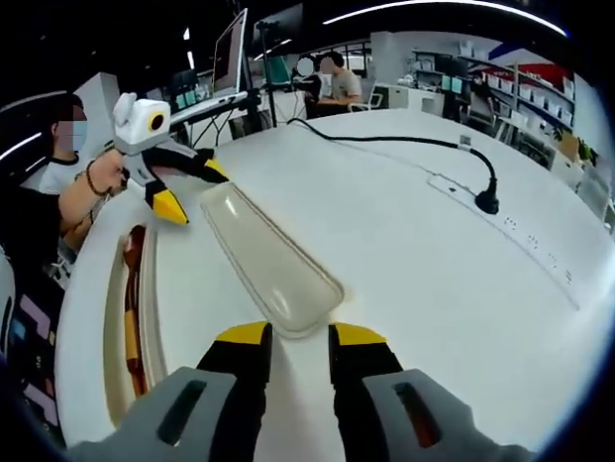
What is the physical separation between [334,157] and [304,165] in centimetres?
5.5

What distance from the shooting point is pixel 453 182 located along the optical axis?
24.2cm

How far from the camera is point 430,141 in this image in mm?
236

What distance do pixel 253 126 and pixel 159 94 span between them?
494.7cm

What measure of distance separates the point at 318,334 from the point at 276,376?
3.8 centimetres

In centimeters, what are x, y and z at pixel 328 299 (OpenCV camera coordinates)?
(1.5, 4.8, 14.1)

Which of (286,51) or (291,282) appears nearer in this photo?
(291,282)

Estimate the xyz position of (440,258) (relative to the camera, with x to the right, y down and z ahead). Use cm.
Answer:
(11.5, 2.4, 15.4)

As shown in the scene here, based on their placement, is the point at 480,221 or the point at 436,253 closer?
the point at 436,253

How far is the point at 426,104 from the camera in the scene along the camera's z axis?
2.479m

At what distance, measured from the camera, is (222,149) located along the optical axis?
1.486ft

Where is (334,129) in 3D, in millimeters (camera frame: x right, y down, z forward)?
(67, -249, 467)

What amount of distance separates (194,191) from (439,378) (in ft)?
1.203

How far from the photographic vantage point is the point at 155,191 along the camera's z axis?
18.9 centimetres

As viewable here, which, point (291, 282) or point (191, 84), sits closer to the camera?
point (291, 282)

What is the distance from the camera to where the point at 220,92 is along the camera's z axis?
50.5cm

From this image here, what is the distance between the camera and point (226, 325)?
0.130 m

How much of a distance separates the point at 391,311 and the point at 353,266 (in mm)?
49

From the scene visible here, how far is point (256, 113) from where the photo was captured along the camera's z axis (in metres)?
0.617

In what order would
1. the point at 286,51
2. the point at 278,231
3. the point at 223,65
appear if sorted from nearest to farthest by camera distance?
the point at 278,231
the point at 223,65
the point at 286,51

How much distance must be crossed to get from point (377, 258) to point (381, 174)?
15.1 centimetres

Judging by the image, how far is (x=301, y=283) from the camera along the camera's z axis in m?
0.154

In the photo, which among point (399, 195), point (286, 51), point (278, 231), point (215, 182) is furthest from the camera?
point (286, 51)
